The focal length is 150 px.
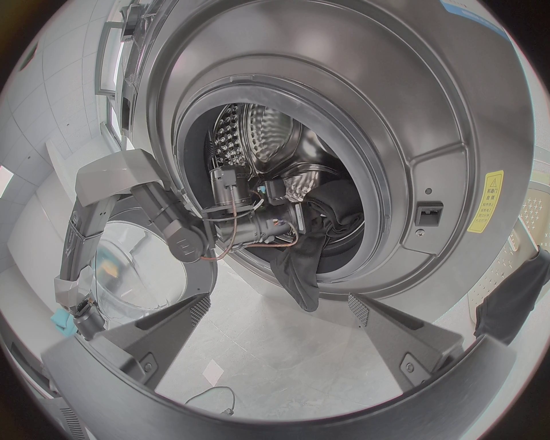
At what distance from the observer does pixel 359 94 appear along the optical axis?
2.57 inches

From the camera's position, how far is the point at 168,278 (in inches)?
12.15

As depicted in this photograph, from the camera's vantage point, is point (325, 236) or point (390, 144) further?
point (325, 236)

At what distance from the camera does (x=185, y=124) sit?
0.139m

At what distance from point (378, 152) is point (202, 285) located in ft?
1.507

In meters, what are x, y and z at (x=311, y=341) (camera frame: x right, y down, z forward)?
(0.117, 0.398, 0.396)

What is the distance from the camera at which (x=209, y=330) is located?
56.7 centimetres

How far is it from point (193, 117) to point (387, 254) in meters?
0.255

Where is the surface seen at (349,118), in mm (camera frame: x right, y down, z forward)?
(46, -64, 76)

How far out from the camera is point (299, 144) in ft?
1.232

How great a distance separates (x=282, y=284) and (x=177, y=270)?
0.265 meters

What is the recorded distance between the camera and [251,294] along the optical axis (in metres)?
0.648

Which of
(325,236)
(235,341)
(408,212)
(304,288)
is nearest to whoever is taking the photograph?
(408,212)

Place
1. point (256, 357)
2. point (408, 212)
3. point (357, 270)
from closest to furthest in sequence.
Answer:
point (408, 212)
point (357, 270)
point (256, 357)

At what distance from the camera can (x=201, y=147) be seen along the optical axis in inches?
8.43

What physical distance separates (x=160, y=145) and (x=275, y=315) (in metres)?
0.628

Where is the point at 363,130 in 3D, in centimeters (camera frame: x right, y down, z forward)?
(5.6, -5.7, 7.8)

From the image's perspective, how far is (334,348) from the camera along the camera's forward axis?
0.351 meters

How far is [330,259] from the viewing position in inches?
10.02

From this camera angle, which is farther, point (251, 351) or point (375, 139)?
point (251, 351)

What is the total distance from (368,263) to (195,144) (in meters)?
0.288

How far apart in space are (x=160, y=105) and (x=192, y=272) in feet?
1.186

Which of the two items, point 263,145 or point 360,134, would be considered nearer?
point 360,134
